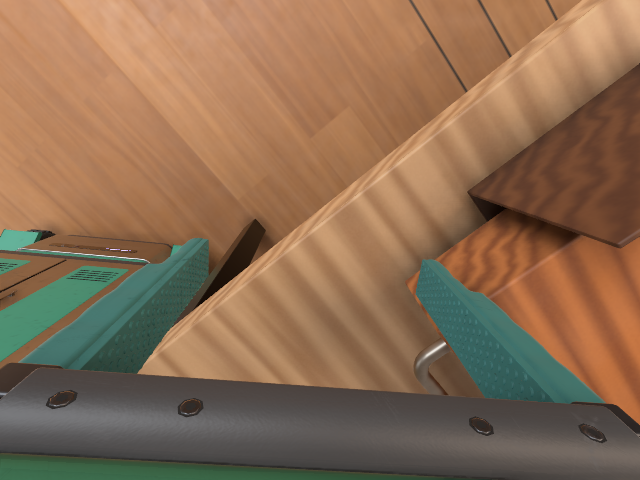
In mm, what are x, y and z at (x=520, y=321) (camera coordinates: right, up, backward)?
(110, -45, -185)

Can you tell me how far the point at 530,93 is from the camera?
0.23 metres

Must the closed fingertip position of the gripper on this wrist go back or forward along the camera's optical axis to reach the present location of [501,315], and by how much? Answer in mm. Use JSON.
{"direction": "back", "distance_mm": 64}

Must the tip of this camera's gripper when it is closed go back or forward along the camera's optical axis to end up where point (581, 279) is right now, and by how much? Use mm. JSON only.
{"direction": "back", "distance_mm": 29}

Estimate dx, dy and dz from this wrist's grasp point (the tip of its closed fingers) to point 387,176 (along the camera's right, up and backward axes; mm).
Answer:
(52, 63, -40)

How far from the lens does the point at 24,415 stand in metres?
0.06

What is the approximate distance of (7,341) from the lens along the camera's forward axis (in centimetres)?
48.1

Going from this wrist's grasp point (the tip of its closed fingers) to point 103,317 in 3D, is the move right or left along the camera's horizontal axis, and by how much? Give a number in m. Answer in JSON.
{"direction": "left", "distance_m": 0.068}

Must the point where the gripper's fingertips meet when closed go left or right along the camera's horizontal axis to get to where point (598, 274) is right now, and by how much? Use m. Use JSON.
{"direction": "right", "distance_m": 0.149}

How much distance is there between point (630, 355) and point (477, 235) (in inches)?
4.15

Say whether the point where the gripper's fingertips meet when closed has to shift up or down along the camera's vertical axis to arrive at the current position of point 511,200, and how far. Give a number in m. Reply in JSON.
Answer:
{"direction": "up", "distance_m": 0.040}

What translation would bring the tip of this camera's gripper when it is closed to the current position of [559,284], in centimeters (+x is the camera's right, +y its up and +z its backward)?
(12.9, -0.7, 2.9)

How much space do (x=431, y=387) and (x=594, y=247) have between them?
12.8 centimetres

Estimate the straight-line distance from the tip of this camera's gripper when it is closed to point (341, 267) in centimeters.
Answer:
6.3

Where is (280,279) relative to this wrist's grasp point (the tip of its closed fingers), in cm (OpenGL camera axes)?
(-2.9, -1.5, -6.1)

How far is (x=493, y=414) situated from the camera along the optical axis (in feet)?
0.24

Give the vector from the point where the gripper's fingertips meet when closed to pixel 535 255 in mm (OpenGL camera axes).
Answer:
(119, 8, 26)

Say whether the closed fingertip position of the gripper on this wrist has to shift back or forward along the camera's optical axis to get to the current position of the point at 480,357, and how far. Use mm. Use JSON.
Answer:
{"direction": "back", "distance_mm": 73}

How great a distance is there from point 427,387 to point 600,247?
0.13m

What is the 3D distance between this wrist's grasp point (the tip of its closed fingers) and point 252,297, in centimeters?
8.8
